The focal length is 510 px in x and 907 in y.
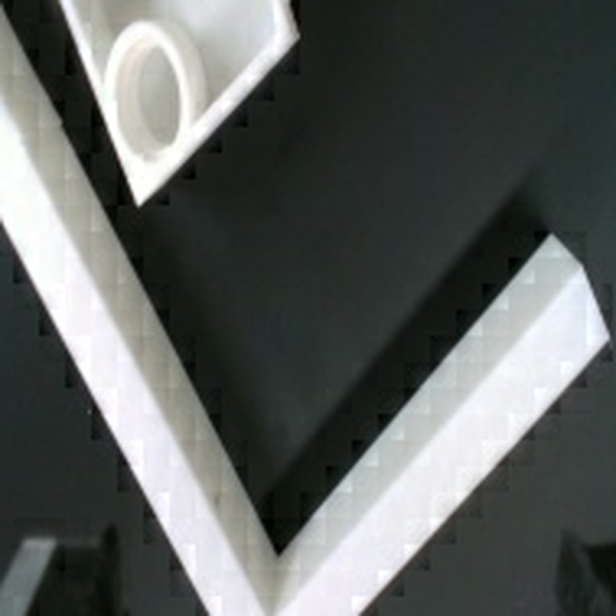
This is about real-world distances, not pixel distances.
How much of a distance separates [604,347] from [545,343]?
4.9 centimetres

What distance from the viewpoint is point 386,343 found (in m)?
0.23

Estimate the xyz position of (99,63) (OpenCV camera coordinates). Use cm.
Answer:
(-7.9, -5.2, 19.6)

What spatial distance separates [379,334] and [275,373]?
0.05m

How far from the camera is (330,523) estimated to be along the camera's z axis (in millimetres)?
236

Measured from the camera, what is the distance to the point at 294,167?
0.729ft

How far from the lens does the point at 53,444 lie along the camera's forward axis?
0.25 m

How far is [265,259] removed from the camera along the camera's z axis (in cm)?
23.0

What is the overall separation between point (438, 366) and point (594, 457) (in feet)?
0.25

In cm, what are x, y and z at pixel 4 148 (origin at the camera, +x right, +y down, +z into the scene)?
(-11.7, -3.5, 19.9)

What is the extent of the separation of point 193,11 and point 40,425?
0.14 m

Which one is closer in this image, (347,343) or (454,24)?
(454,24)

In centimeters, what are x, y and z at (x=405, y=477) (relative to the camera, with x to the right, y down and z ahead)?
(4.0, 3.9, 21.3)

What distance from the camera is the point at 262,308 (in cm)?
23.4

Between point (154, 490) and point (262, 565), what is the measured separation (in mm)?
54

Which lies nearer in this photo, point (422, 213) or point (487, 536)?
point (422, 213)

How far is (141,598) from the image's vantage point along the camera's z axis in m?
0.27

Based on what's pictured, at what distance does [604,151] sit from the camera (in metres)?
0.21

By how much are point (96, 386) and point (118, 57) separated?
7.7 centimetres

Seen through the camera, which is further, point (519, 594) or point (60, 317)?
point (519, 594)

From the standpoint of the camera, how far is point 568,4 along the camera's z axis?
0.672 feet
